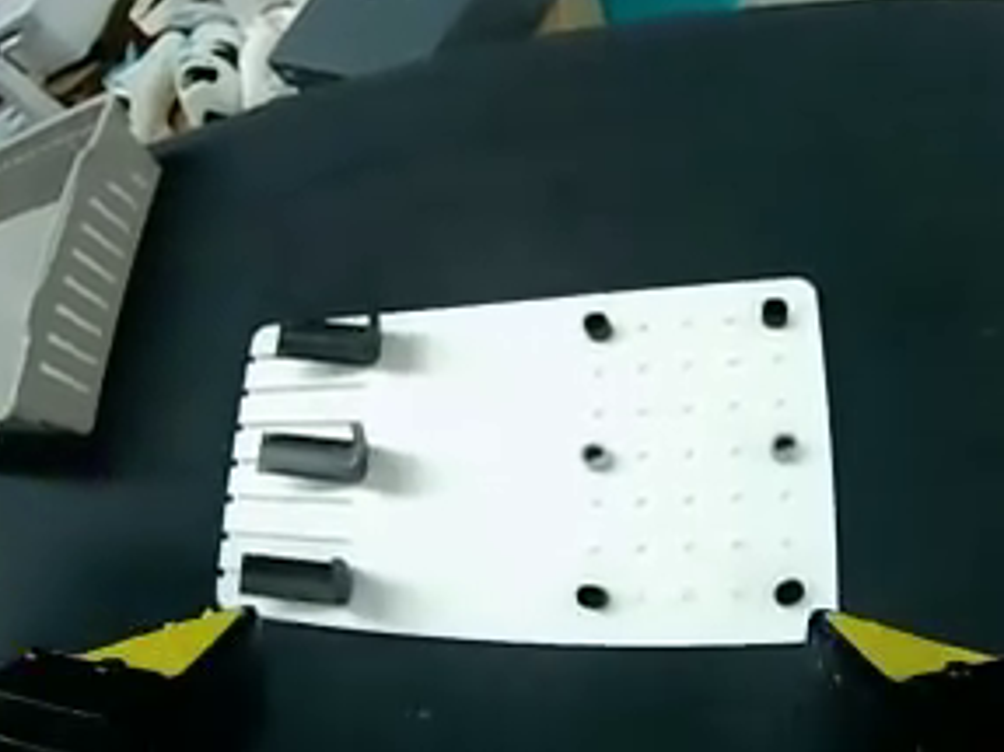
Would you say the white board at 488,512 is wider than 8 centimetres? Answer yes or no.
yes
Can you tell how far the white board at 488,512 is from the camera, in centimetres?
32.2
